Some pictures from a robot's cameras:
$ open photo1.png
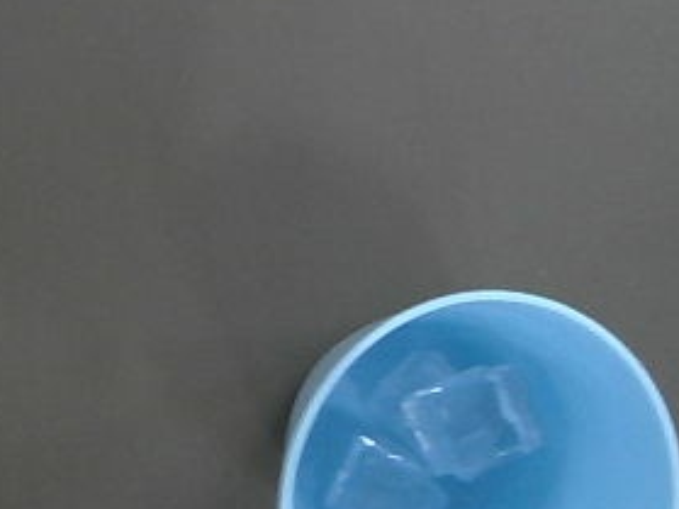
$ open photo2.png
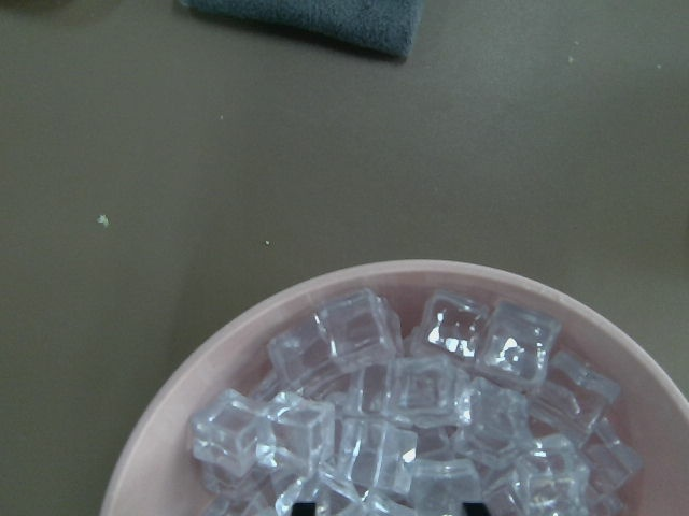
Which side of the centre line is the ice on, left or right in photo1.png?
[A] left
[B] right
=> B
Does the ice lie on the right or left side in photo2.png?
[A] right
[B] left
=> A
